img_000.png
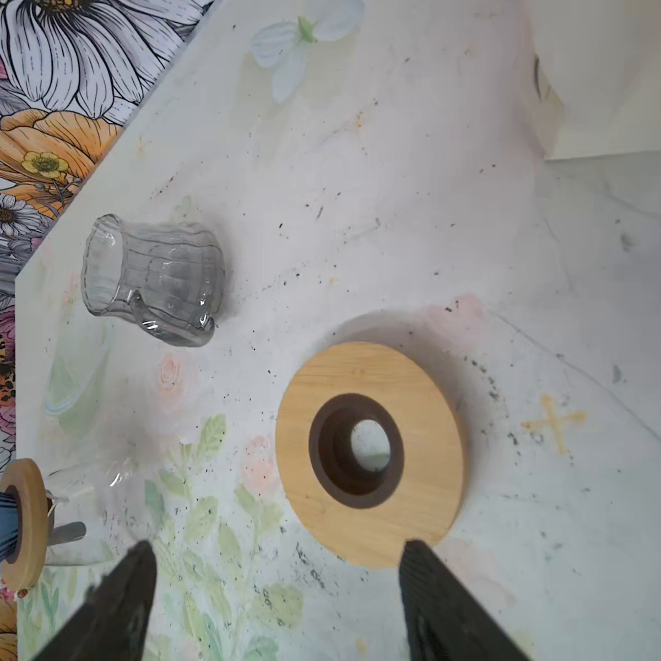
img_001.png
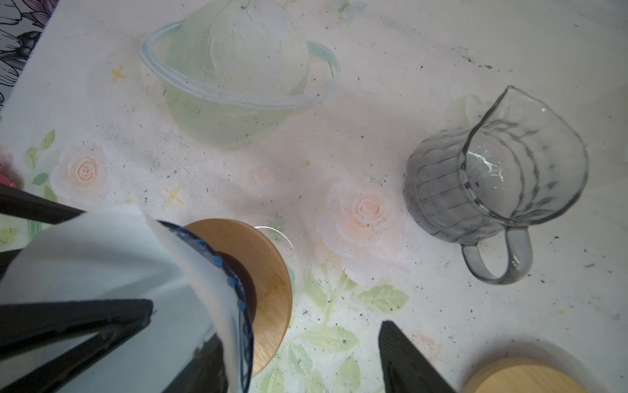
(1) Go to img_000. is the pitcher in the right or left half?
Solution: left
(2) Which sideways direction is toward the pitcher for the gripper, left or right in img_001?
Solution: right
